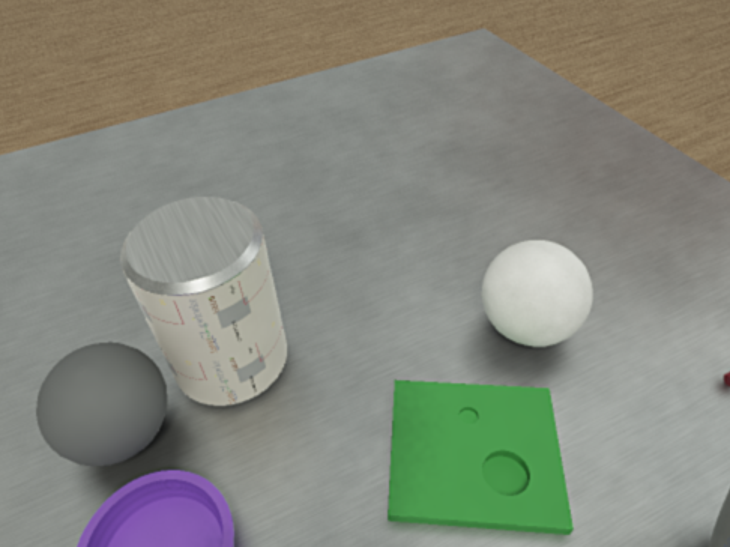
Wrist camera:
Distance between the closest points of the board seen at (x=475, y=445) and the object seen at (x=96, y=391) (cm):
13 centimetres
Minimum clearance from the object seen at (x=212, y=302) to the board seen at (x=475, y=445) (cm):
7 centimetres
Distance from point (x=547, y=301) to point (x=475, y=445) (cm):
9 centimetres
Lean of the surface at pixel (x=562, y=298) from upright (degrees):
42°
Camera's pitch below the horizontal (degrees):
46°
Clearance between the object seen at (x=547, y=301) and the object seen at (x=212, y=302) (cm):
13 centimetres
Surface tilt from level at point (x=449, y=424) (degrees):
0°
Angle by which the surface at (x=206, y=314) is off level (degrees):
90°
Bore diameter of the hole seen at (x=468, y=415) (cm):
1 centimetre
